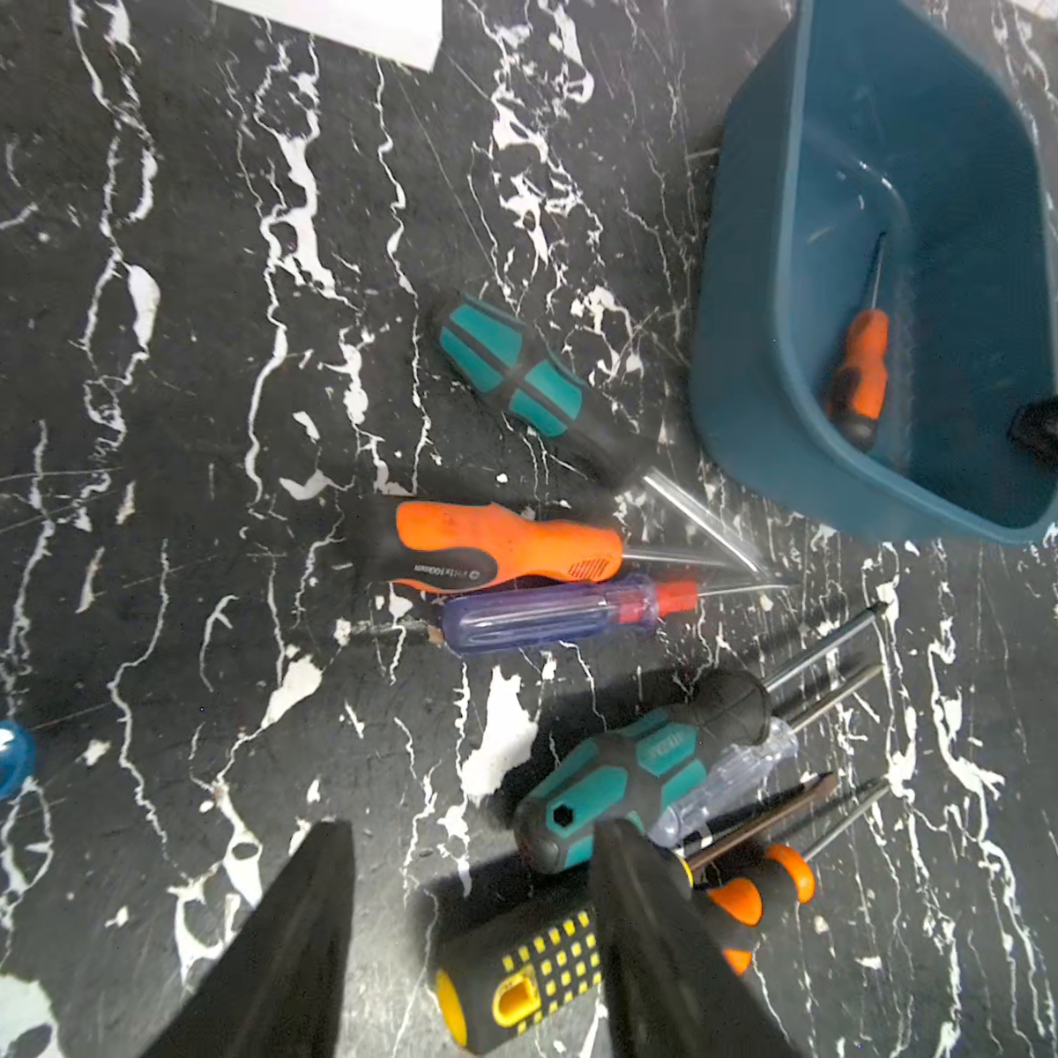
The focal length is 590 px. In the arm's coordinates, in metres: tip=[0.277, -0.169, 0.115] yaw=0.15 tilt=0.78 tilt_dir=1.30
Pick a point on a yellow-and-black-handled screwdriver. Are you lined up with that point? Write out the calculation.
Yellow-and-black-handled screwdriver: at (522, 981)
Where the gripper would land, going straight down: (355, 760)
Gap right in the image ≈ 0.046 m
Gap up in the image ≈ -0.057 m
Image right, in the arm's axes = (cos(yaw), sin(yaw)) = (cos(0.15), sin(0.15)) = (0.989, 0.149)
Image up, in the arm's axes = (-sin(yaw), cos(yaw)) = (-0.149, 0.989)
Move = gap right · image right + gap up · image up = 0.046 · (0.989, 0.149) + (-0.057) · (-0.149, 0.989) = (0.054, -0.050) m
Goal = tip + move = (0.277, -0.169) + (0.054, -0.050) = (0.331, -0.219) m
Length of the move = √(0.054² + (-0.050)²) = 0.074 m
Lined up (within 0.02 m)? 0.074 ≥ 0.02, so no
